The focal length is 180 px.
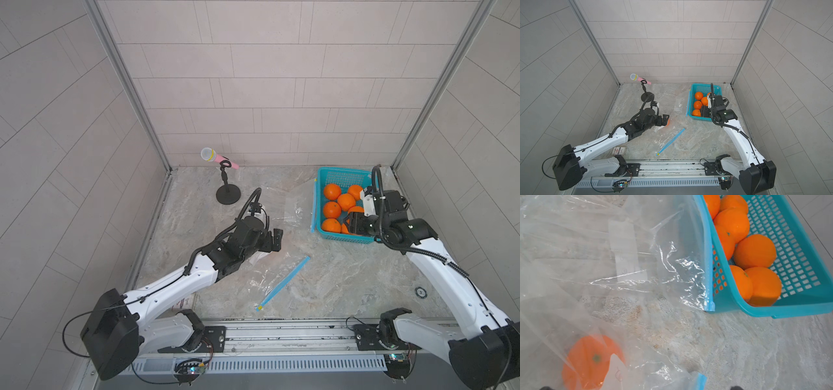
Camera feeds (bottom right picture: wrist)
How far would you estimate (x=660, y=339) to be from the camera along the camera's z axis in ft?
0.95

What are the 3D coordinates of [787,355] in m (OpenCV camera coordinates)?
(0.220, 0.120, 0.419)

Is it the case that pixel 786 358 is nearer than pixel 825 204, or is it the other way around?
pixel 786 358

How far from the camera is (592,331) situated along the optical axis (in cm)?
24.3

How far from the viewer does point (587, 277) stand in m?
0.27

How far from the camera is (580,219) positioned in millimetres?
299

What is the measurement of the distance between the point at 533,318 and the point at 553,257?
92 millimetres

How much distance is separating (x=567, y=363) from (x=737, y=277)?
28.4 cm

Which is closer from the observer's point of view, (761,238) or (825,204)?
(761,238)

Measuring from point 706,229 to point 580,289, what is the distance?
20.8 cm

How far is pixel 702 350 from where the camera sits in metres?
0.32

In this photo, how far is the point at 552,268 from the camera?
0.24 meters

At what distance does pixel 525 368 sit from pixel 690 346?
0.769 feet

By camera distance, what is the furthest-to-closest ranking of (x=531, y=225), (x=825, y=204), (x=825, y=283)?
(x=825, y=204), (x=825, y=283), (x=531, y=225)

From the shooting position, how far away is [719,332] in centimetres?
35.6

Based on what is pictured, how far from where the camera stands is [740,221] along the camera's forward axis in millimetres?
402

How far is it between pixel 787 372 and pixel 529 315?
0.46 m

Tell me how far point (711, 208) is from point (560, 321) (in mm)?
351

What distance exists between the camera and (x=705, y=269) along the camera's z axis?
10.80 inches

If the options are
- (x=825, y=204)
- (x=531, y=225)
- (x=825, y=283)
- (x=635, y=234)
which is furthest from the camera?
(x=825, y=204)

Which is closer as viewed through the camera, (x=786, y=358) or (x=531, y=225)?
(x=531, y=225)

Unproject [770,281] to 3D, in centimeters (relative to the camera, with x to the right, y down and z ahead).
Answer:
(16.4, -2.0, 35.9)

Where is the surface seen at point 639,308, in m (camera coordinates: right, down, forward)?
(-0.062, 0.025, 0.291)
